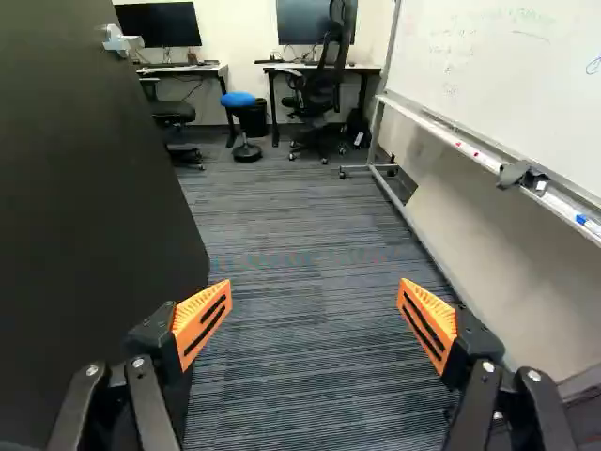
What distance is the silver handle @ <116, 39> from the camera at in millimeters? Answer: That's 595 mm.
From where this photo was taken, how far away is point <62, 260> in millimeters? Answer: The camera is 347 mm from point <62, 260>.
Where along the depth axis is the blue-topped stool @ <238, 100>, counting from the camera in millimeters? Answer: Looks like 1957 mm.
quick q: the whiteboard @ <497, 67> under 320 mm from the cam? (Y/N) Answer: N
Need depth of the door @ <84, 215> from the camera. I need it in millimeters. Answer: It's roughly 407 mm from the lens.
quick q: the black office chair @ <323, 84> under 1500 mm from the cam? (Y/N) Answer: N
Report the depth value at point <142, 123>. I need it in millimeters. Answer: I'd say 711 mm.
